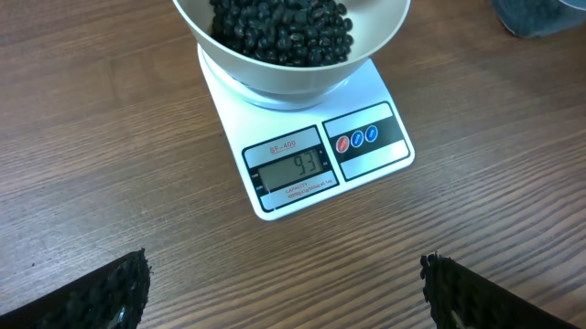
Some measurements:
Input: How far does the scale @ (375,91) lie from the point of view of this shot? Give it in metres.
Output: The camera is 0.271 metres from the scale @ (375,91).
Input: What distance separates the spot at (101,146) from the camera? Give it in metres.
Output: I'd estimate 0.250 metres.
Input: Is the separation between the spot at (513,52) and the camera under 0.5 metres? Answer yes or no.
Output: Yes.
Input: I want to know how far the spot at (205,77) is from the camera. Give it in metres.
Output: Roughly 0.262 metres.
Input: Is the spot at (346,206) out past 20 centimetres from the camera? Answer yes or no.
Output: Yes.
